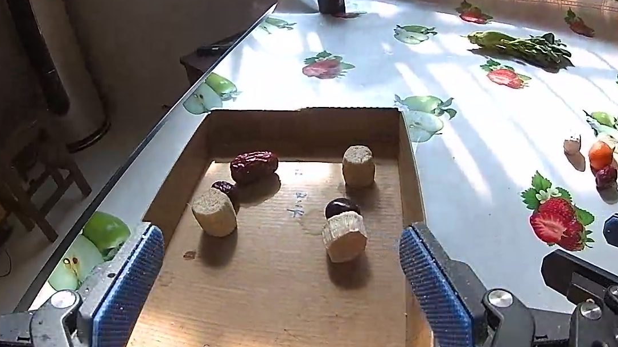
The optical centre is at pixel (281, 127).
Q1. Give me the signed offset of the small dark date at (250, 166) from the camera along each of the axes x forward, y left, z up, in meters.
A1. (0.307, 0.028, -0.032)

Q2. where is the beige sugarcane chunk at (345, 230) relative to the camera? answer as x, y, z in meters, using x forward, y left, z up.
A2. (0.229, -0.043, -0.068)

